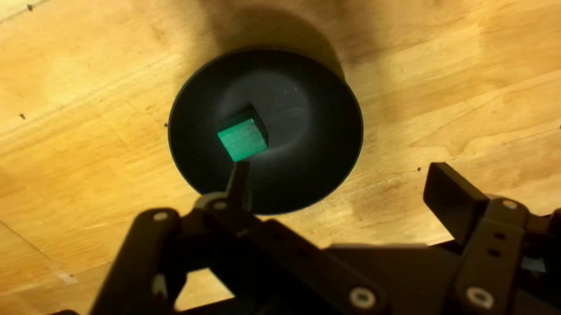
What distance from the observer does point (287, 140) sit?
1.209 ft

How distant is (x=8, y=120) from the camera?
0.346 meters

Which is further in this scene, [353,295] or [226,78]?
[226,78]

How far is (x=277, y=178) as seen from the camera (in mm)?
380

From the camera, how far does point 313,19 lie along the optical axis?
303mm

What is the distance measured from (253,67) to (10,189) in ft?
1.109

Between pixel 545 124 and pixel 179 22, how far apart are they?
1.363 ft

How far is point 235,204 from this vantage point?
4.56 inches

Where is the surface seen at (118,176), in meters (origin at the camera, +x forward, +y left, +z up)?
(0.389, 0.198, -0.021)

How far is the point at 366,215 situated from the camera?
0.439m

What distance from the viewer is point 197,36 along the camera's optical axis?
30.7cm

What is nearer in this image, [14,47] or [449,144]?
[14,47]

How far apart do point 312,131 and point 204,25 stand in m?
0.154

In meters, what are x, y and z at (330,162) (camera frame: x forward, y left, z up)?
(0.354, -0.053, -0.003)

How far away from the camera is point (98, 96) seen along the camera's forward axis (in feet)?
1.098

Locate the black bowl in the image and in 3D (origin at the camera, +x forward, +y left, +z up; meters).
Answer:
(322,131), at (0.353, -0.044, 0.031)

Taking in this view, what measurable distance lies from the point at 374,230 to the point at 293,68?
26.2 centimetres

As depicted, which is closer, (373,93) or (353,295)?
(353,295)
